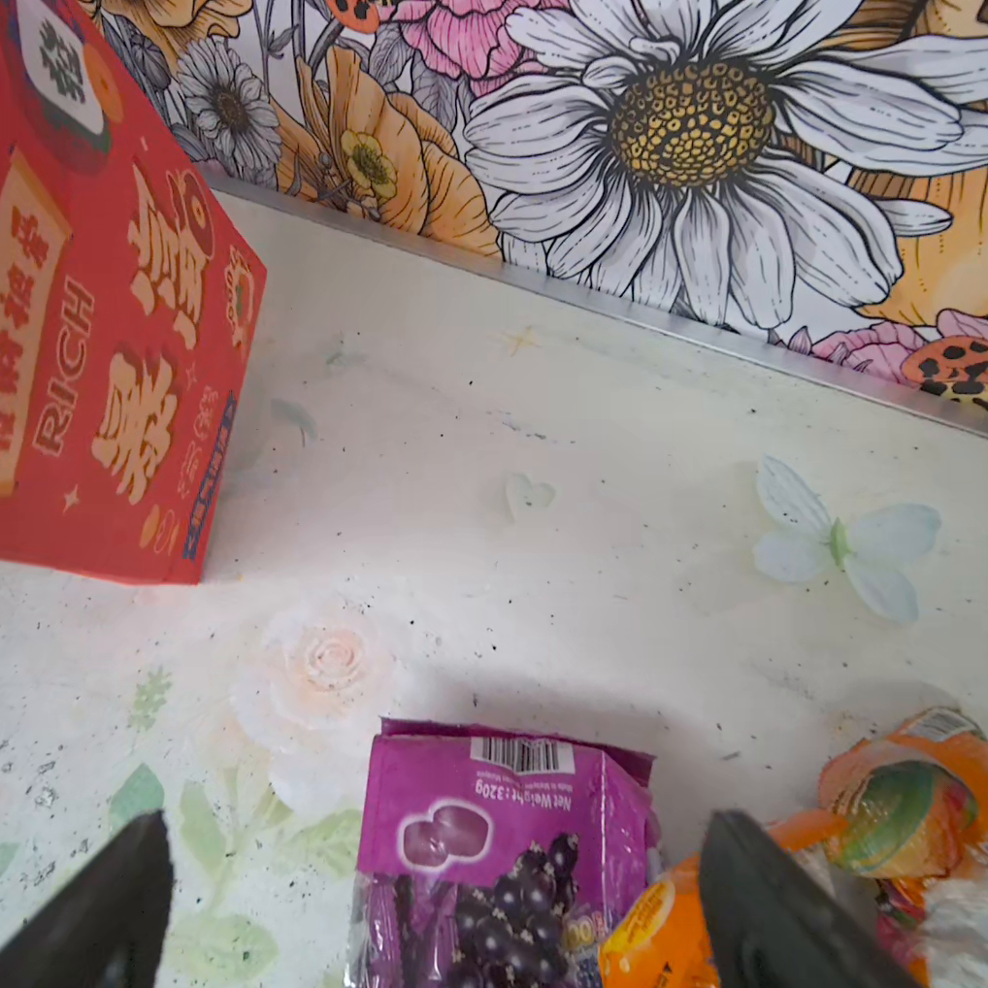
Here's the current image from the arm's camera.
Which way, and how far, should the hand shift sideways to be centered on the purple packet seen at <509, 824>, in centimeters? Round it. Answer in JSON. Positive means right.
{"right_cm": 3}
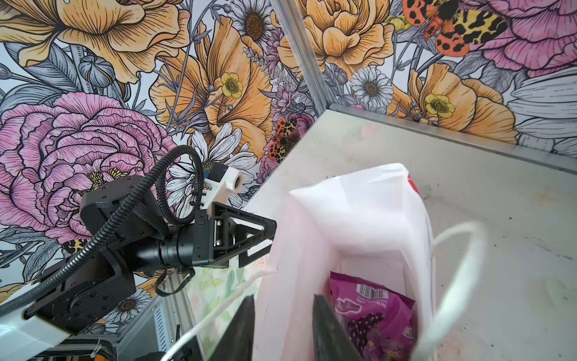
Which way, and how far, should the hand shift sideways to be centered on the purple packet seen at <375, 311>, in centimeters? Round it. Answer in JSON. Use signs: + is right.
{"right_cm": 14}
